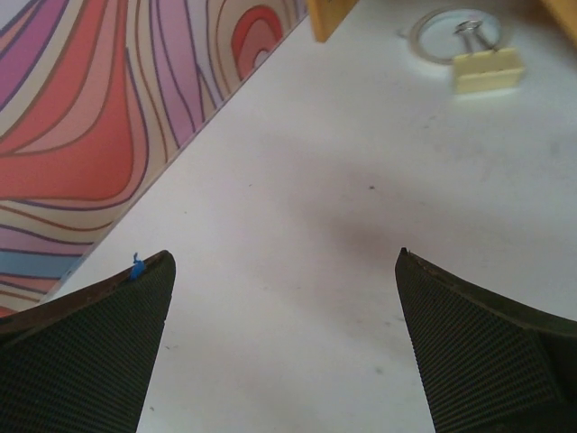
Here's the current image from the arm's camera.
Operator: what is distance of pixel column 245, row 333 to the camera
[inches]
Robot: 10.6 in.
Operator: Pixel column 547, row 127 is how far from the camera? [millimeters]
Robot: 289 mm.
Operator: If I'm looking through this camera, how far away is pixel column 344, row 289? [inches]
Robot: 10.5 in.
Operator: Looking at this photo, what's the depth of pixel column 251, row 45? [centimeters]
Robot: 47.1 cm.
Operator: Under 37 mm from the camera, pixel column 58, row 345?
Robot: No.
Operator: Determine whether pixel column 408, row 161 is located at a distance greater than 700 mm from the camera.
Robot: No.
